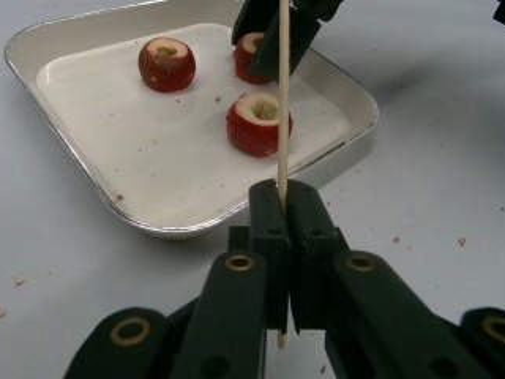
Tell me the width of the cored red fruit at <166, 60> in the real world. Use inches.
1.1

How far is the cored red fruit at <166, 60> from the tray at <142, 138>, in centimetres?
4.3

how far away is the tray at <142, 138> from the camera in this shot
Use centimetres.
16.2

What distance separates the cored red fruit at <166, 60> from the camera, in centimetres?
17.3

